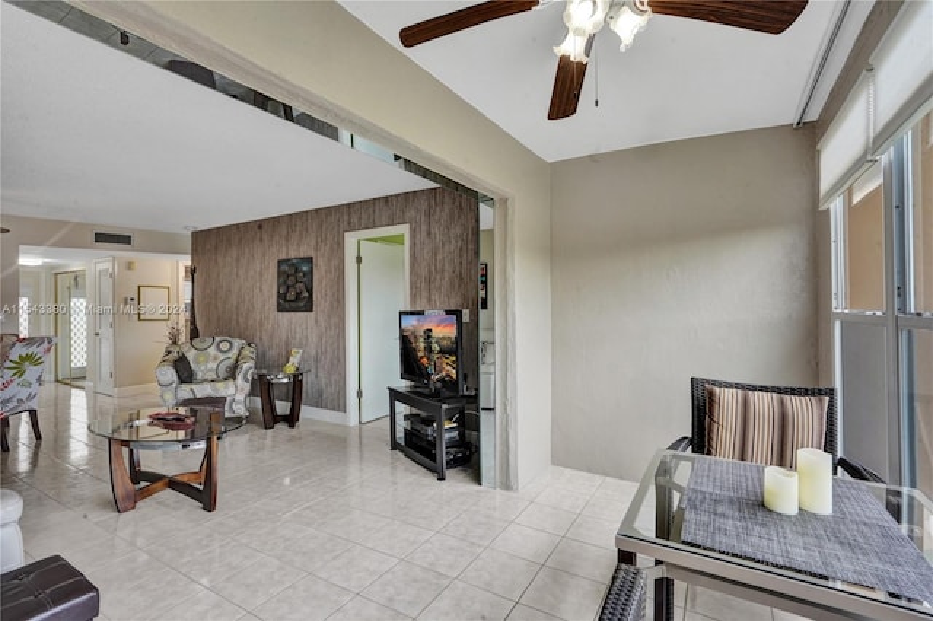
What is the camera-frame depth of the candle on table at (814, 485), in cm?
133.3
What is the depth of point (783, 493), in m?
1.327
